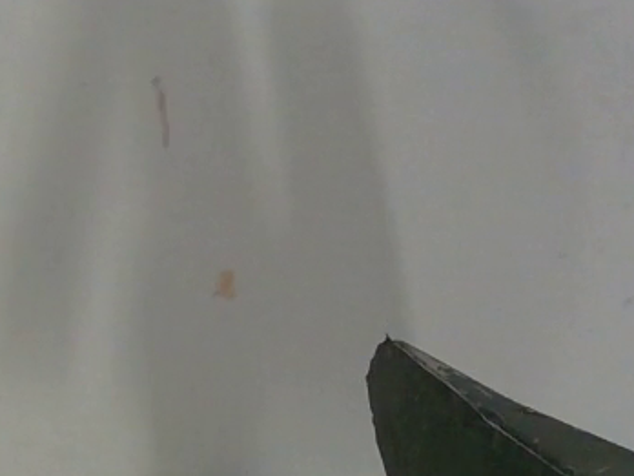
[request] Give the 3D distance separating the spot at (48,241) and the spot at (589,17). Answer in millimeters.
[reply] The real-world distance between the spot at (48,241) and the spot at (589,17) is approximately 169mm.
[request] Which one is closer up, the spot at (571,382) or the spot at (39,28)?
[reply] Weighing the spot at (571,382) against the spot at (39,28) for camera distance, the nearer is the spot at (571,382).
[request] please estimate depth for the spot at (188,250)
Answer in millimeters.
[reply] The spot at (188,250) appears at a camera distance of 217mm.
